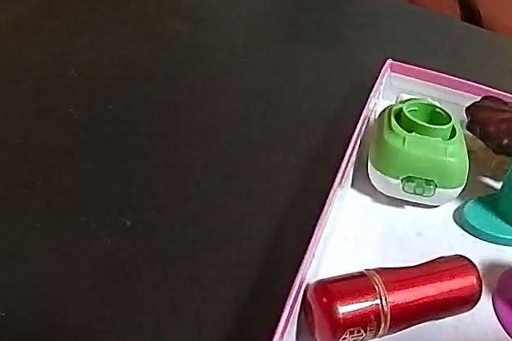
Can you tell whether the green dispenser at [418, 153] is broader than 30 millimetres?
Yep
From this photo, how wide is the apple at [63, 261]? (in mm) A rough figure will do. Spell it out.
No apple visible
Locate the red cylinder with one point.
[390, 301]
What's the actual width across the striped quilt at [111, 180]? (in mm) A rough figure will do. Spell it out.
No striped quilt in this image
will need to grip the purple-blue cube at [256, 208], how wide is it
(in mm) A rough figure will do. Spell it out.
Purple-blue cube not visible
